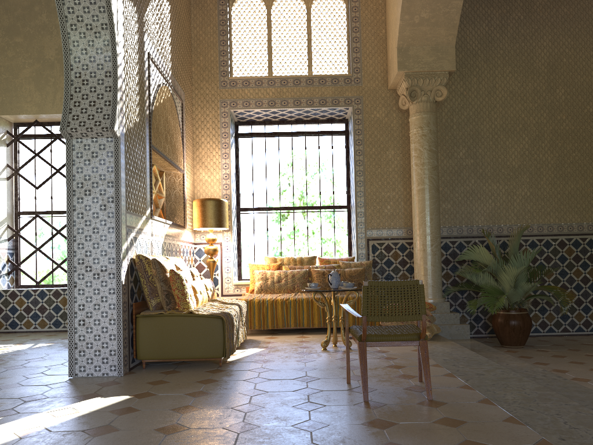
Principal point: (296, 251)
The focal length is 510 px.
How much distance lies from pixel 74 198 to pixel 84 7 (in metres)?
2.42

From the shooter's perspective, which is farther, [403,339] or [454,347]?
[454,347]

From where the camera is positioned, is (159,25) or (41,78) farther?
(41,78)

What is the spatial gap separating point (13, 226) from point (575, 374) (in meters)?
12.1

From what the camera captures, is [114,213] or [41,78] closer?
[114,213]

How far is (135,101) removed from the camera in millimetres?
7511

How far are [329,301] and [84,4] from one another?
6.53 m

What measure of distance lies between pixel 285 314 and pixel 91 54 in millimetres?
5795

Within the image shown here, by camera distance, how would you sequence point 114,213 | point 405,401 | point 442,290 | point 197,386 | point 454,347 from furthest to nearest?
point 442,290, point 454,347, point 114,213, point 197,386, point 405,401

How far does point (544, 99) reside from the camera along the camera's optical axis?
11.7 m

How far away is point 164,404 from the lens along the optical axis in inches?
206

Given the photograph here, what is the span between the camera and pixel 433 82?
35.2ft

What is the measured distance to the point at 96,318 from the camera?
21.7 feet

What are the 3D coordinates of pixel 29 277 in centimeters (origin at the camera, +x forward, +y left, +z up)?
(1201, 625, -61)

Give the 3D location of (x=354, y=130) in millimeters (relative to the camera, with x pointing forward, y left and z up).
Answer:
(11722, -1330, 2766)

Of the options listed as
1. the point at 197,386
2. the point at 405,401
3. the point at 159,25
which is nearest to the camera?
the point at 405,401

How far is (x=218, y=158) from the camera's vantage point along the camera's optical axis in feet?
38.4

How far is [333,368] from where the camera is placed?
683cm

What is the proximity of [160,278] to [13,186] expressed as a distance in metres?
7.33

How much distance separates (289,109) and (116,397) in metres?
8.11

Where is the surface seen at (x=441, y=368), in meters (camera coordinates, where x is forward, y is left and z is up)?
(6.62, -1.87, -1.52)

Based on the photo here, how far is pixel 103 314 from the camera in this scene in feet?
21.7

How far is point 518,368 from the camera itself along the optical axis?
739cm
